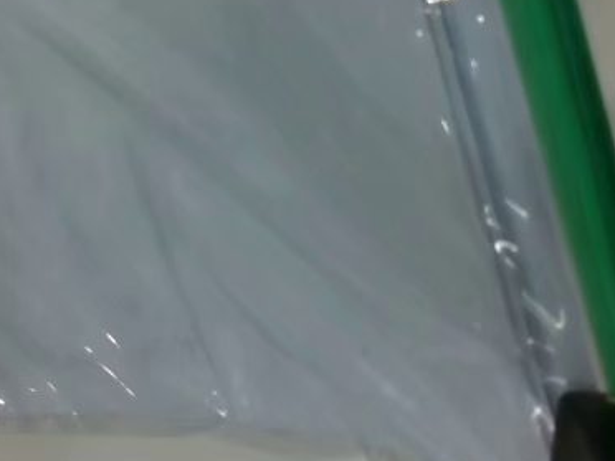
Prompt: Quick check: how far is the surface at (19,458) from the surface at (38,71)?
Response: 3.5 in

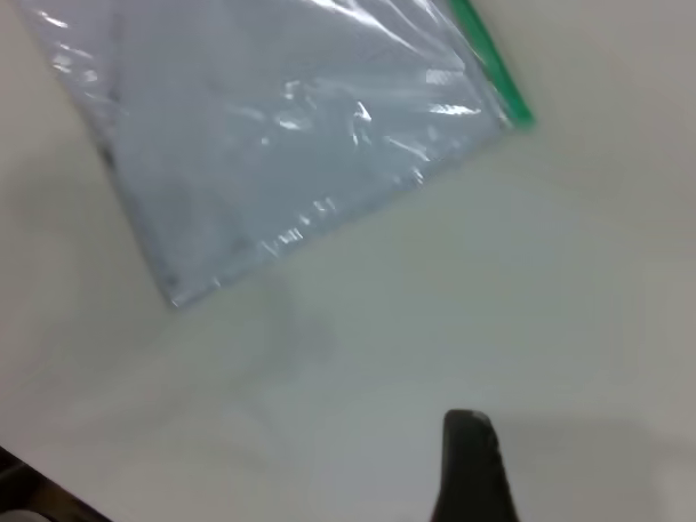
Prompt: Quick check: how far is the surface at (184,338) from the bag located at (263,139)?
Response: 5.0 in

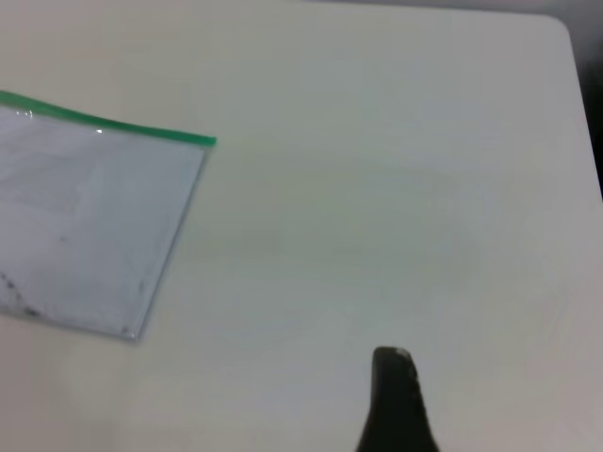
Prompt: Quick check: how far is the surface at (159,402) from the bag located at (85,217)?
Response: 8.1 in

